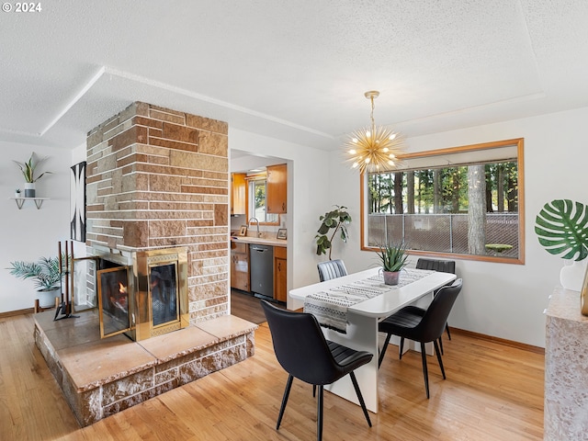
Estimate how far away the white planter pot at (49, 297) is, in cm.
423.2
